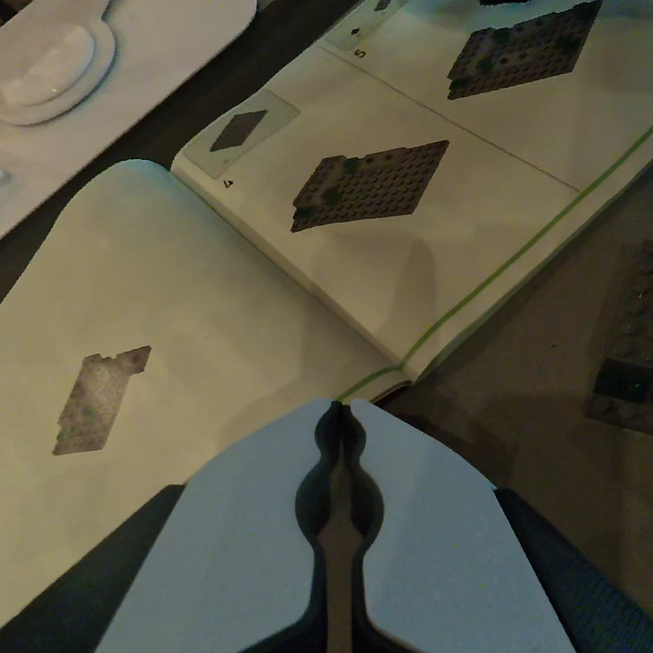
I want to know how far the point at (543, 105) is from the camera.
0.246 m
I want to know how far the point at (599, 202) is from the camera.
0.213 m
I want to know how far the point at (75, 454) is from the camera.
0.215 m
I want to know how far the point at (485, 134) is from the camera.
0.247 m
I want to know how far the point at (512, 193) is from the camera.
0.226 m
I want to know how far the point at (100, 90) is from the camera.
0.345 m
